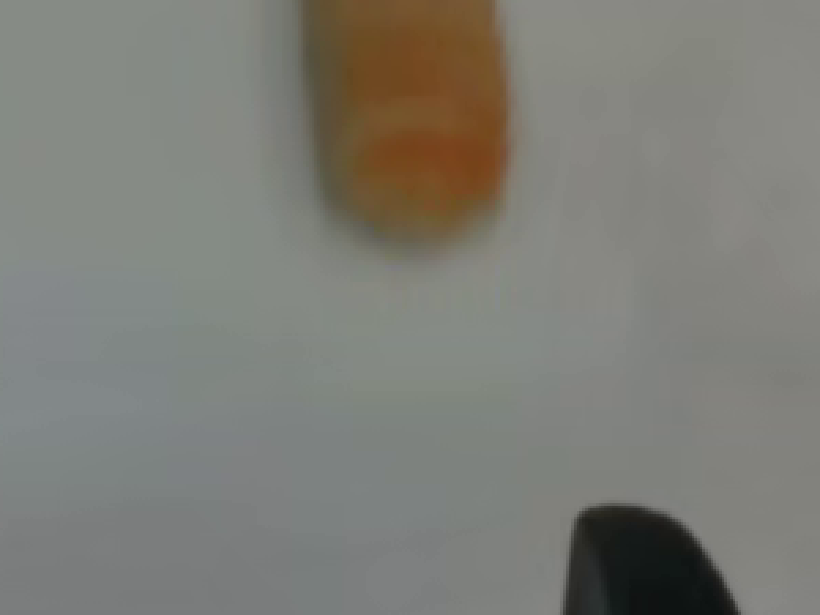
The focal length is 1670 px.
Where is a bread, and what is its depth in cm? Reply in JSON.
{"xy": [405, 39], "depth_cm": 52.7}
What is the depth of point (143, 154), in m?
0.56
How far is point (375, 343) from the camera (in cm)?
51.4
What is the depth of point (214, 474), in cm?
49.0
